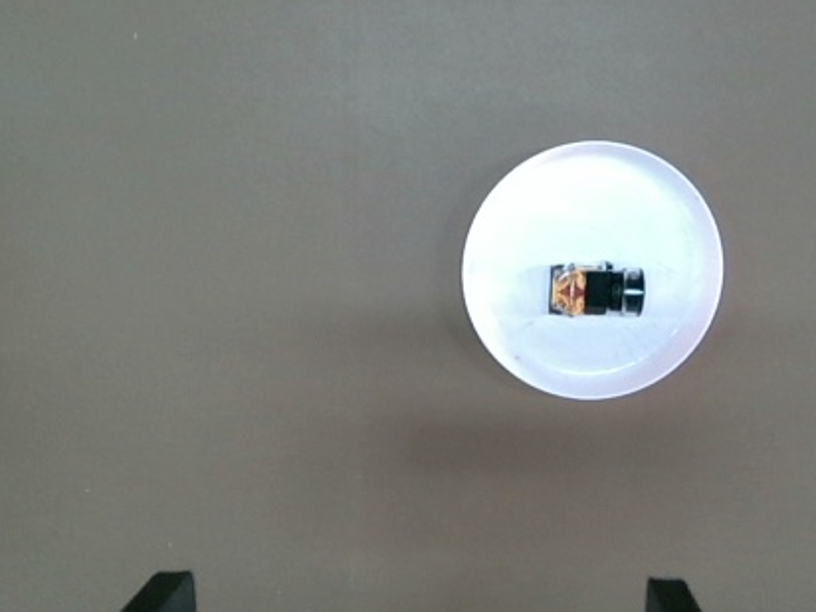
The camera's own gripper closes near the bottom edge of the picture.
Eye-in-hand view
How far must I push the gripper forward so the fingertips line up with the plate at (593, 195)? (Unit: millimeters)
Around 400 mm forward.

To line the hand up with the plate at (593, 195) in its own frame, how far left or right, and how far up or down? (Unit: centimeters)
Go 9.7 cm right and 10.2 cm up.

